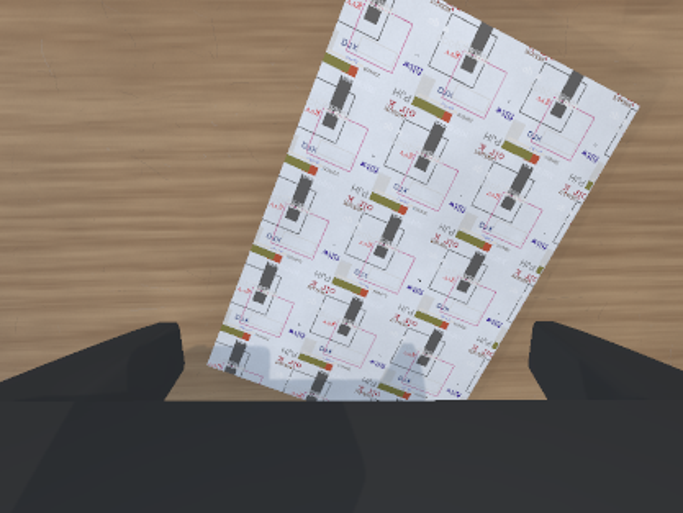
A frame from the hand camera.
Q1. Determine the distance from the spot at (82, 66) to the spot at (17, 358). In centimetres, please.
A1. 17.6 cm

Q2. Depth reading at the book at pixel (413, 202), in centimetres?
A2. 22.0 cm

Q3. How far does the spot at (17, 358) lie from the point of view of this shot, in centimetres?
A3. 26.4 cm

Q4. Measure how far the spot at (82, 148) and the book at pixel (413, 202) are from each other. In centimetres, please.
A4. 17.6 cm

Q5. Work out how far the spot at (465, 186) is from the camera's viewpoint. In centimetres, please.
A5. 21.7 cm

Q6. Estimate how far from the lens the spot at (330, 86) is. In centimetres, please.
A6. 20.5 cm

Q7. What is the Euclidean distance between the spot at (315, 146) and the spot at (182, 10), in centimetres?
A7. 9.0 cm

